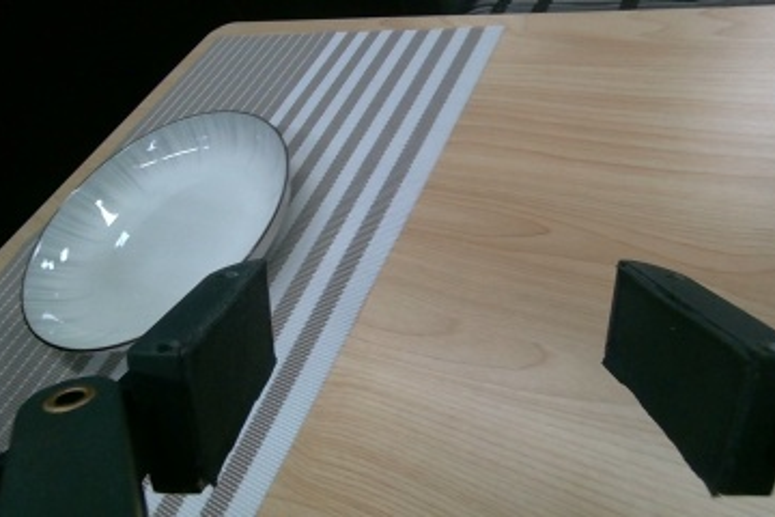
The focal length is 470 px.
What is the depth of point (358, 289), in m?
0.244
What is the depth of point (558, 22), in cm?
32.1
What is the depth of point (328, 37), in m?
0.401
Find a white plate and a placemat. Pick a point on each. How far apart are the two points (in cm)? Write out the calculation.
White plate: at (175, 210), depth: about 32.7 cm
Placemat: at (362, 93), depth: about 34.0 cm
Offset in the image plane: about 15.6 cm
Depth offset = 34.0 - 32.7 = 1.3 cm
Straight-line distance = sqrt(offset in the image plane^2 + depth offset^2) = sqrt(15.6^2 + 1.3^2) = 15.7 cm
